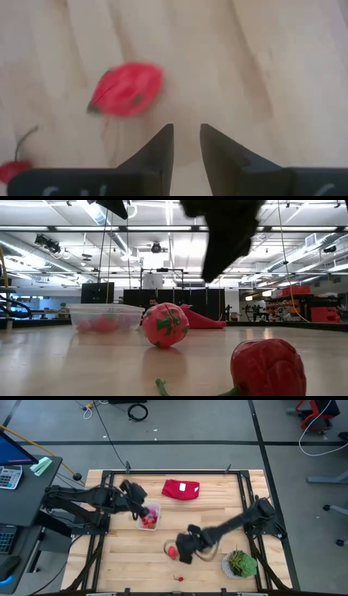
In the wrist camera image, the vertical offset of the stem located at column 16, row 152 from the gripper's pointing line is 6.9 cm down.
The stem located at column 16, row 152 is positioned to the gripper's left.
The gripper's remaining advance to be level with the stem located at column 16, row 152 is 6.5 cm.
